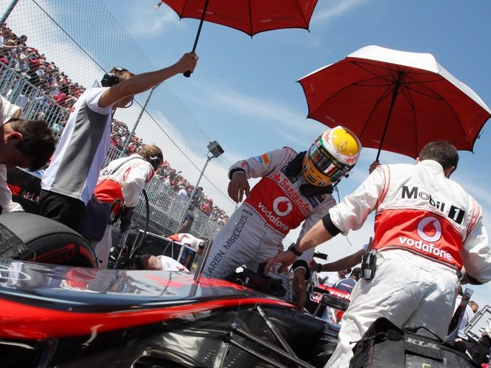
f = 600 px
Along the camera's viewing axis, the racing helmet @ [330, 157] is 8.8ft out.
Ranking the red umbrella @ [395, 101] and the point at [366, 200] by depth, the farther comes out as the red umbrella @ [395, 101].
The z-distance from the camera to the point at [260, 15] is 10.7ft.
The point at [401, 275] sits 6.4ft from the camera.
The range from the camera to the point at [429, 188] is 6.9ft.
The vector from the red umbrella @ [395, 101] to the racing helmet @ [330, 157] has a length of 3.7ft.
